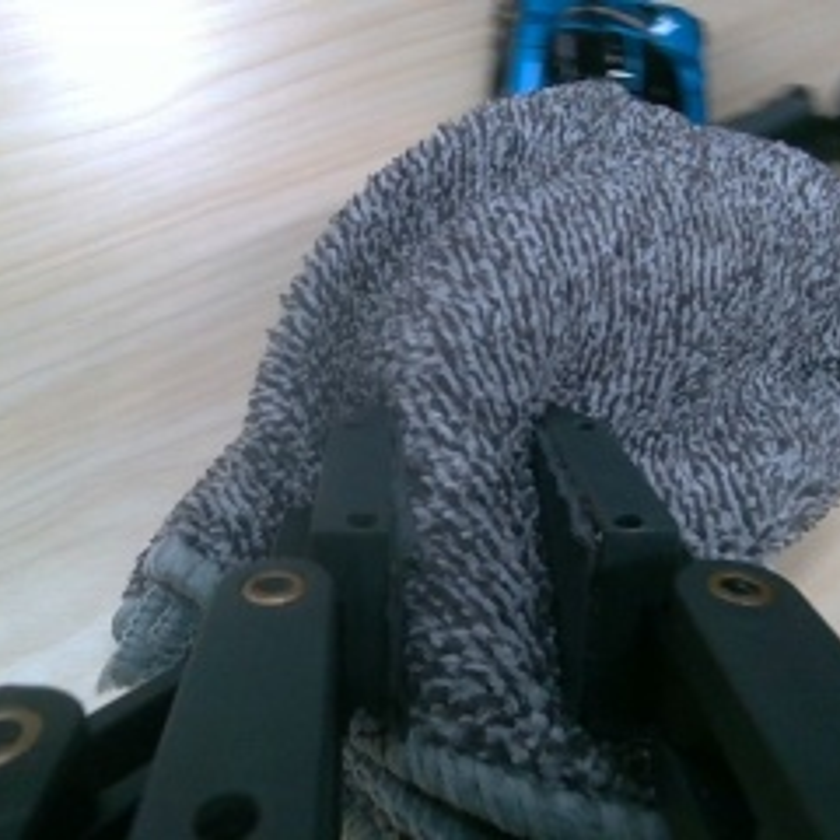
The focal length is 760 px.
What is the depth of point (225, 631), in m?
0.063
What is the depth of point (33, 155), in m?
0.202
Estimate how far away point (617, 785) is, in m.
0.076
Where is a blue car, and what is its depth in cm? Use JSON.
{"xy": [628, 43], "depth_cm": 22.0}
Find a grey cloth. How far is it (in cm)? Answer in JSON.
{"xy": [617, 278], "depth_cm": 9.6}
